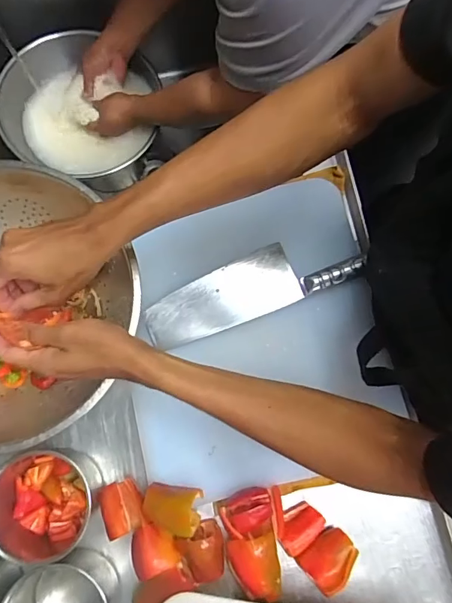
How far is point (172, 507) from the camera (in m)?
0.502
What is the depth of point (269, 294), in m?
0.574
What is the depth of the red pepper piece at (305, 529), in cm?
55.1
